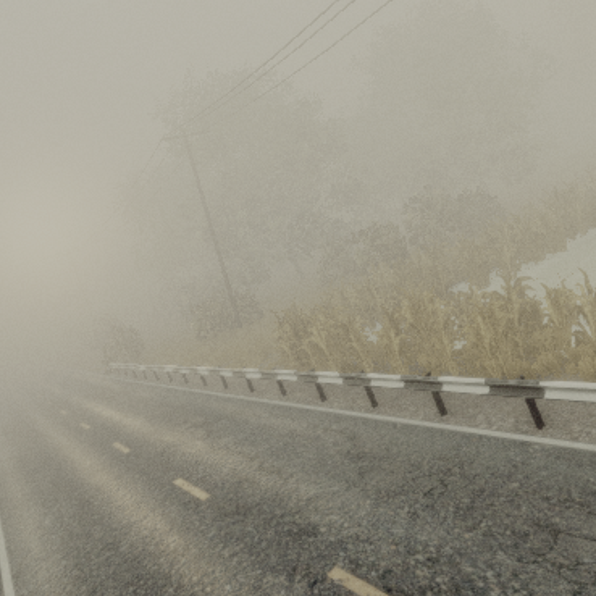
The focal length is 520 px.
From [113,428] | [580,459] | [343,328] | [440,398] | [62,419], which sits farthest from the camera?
[62,419]

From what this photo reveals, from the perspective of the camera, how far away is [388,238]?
26865mm

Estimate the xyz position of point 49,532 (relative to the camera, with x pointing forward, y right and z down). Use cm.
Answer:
(1236, -576, 526)

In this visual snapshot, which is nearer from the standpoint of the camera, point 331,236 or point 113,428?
point 113,428

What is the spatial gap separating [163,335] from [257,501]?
32.1 metres

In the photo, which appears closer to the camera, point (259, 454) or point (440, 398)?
point (440, 398)

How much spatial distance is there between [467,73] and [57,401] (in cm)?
3423

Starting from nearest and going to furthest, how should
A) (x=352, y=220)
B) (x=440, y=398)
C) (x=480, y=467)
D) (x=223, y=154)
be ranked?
(x=480, y=467) < (x=440, y=398) < (x=223, y=154) < (x=352, y=220)

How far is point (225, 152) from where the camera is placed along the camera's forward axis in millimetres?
34906

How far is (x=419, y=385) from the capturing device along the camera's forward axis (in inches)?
422

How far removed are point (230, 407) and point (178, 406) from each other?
10.9 ft

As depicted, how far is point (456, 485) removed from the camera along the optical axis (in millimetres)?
8153

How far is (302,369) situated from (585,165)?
34370 millimetres

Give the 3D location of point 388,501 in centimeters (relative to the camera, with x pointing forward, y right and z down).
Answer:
(835, 129, 293)

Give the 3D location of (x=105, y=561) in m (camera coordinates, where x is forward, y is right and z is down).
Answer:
(9.97, -3.55, 4.69)

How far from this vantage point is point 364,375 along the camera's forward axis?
11.9 meters

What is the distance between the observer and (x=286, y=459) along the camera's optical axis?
436 inches

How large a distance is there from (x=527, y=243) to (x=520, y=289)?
5883 mm

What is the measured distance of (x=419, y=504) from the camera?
801 cm

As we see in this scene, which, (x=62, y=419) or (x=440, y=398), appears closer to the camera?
(x=440, y=398)
